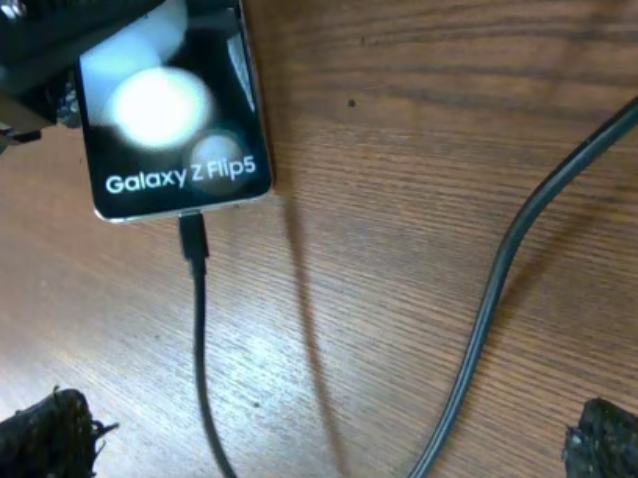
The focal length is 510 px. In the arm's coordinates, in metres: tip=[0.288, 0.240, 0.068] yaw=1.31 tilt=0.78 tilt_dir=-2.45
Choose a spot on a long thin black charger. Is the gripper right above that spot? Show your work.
Long thin black charger: pixel (609, 136)
Spot straight below the gripper: (498, 348)
Offset right in the image ~ 0.030 m
Offset up in the image ~ 0.062 m
Image right, in the arm's axes = (cos(yaw), sin(yaw)) = (cos(1.31), sin(1.31)) = (0.258, 0.966)
Image up, in the arm's axes = (-sin(yaw), cos(yaw)) = (-0.966, 0.258)
Move = offset right * image right + offset up * image up = 0.030 * (0.258, 0.966) + 0.062 * (-0.966, 0.258) = (-0.052, 0.045) m
Target = tip + move = (0.288, 0.240) + (-0.052, 0.045) = (0.236, 0.285) m
Length of the move = sqrt((-0.052)**2 + 0.045**2) = 0.069 m
Lined up (within 0.02 m)? 0.069 >= 0.02, so no
